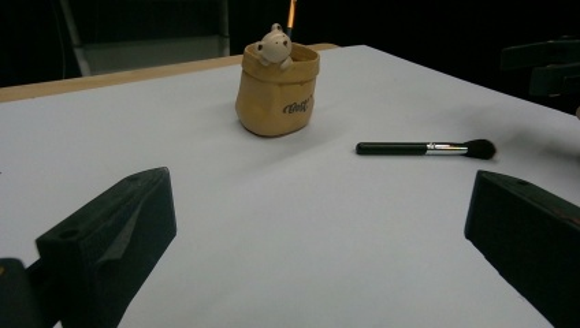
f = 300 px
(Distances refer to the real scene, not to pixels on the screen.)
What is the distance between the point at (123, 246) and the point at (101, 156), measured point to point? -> My estimate is 0.235 meters.
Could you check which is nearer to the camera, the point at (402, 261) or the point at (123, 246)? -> It looks like the point at (123, 246) is nearer.
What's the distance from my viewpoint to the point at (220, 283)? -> About 0.173 meters from the camera.
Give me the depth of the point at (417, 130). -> Maybe 0.355 meters.
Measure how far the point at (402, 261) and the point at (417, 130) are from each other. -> Best guess: 0.203 meters.
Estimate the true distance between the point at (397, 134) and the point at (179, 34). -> Roughly 1.627 meters.
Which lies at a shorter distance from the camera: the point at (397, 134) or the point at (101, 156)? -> It's the point at (101, 156).
